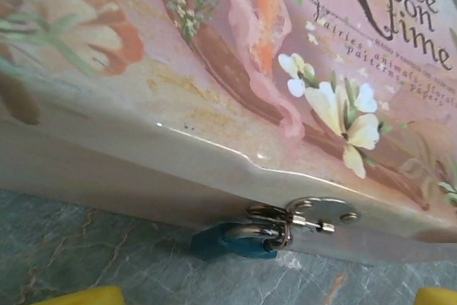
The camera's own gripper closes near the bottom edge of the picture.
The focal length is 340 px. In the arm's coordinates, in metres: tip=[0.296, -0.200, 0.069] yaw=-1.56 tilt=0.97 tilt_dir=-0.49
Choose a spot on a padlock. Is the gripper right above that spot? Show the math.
Padlock: pixel (238, 240)
Spot straight below the gripper: (187, 303)
Error right in the image ≈ -0.001 m
Error up in the image ≈ 0.019 m
Image right, in the arm's axes = (cos(yaw), sin(yaw)) = (cos(-1.56), sin(-1.56)) = (0.011, -1.000)
Image up, in the arm's axes = (-sin(yaw), cos(yaw)) = (1.000, 0.011)
Move = error right × image right + error up × image up = -0.001 × (0.011, -1.000) + 0.019 × (1.000, 0.011) = (0.019, 0.001) m
Target = tip + move = (0.296, -0.200) + (0.019, 0.001) = (0.315, -0.199) m
Length of the move = √(0.019² + 0.001²) = 0.019 m
Lined up (within 0.02 m)? 0.019 < 0.02, so yes
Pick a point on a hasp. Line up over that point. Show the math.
Hasp: pixel (316, 214)
Spot straight below the gripper: (187, 303)
Error right in the image ≈ 0.006 m
Error up in the image ≈ 0.022 m
Image right, in the arm's axes = (cos(yaw), sin(yaw)) = (cos(-1.56), sin(-1.56)) = (0.011, -1.000)
Image up, in the arm's axes = (-sin(yaw), cos(yaw)) = (1.000, 0.011)
Move = error right × image right + error up × image up = 0.006 × (0.011, -1.000) + 0.022 × (1.000, 0.011) = (0.022, -0.006) m
Target = tip + move = (0.296, -0.200) + (0.022, -0.006) = (0.318, -0.206) m
Length of the move = √(0.022² + (-0.006)²) = 0.023 m
Already lined up (within 0.02 m)? 0.023 ≥ 0.02, so no
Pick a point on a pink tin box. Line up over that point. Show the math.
Pink tin box: pixel (251, 71)
Spot straight below the gripper: (187, 303)
Error right in the image ≈ -0.022 m (as if seen from straight overhead; perspective puts the point's pixel right of the landing spot)
Error up in the image ≈ 0.049 m
Image right, in the arm's axes = (cos(yaw), sin(yaw)) = (cos(-1.56), sin(-1.56)) = (0.011, -1.000)
Image up, in the arm's axes = (-sin(yaw), cos(yaw)) = (1.000, 0.011)
Move = error right × image right + error up × image up = -0.022 × (0.011, -1.000) + 0.049 × (1.000, 0.011) = (0.049, 0.023) m
Target = tip + move = (0.296, -0.200) + (0.049, 0.023) = (0.345, -0.177) m
Length of the move = √(0.049² + 0.023²) = 0.054 m
Already lined up (within 0.02 m)? 0.054 ≥ 0.02, so no
